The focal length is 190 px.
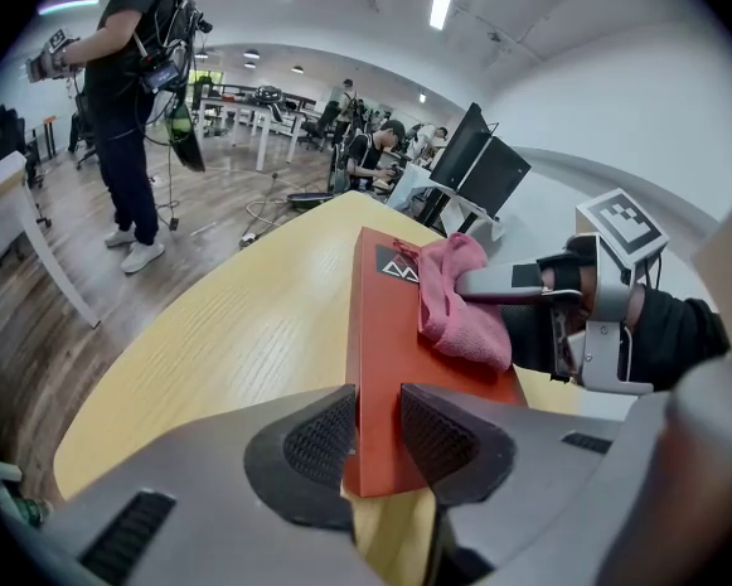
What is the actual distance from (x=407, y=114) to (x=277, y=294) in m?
7.749

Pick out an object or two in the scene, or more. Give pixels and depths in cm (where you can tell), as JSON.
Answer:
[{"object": "person", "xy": [129, 107]}, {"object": "book", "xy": [383, 348], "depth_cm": 12.8}, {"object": "cloth", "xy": [457, 303], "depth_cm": 15.5}]

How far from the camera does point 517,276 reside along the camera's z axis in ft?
0.396

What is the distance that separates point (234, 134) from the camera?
91.69 inches

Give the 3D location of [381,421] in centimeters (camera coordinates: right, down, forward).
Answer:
(0.8, 7.9, 10.3)

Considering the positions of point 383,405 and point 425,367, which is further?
point 425,367

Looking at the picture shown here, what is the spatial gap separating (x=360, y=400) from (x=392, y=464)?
1.55 inches

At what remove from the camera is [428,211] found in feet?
4.795

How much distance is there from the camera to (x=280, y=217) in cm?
142.7

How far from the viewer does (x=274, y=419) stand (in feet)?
0.235

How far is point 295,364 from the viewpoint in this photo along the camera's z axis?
0.133 metres

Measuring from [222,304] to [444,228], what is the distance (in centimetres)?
300.0

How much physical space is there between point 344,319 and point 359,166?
1.651m

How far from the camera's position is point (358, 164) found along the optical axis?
4.618 ft

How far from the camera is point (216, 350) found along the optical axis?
116 mm

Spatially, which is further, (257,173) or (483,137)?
(257,173)

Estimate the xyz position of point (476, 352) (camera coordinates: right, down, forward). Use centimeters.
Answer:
(8.9, 4.9, 13.6)

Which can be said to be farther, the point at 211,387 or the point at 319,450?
the point at 211,387
